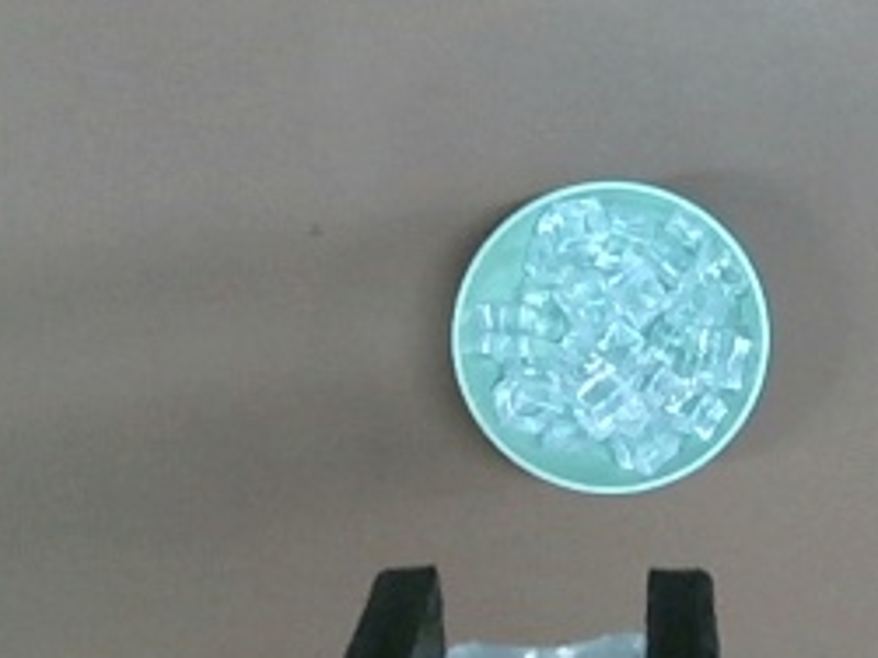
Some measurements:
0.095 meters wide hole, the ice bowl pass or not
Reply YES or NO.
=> NO
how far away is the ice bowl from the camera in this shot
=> about 0.584 meters
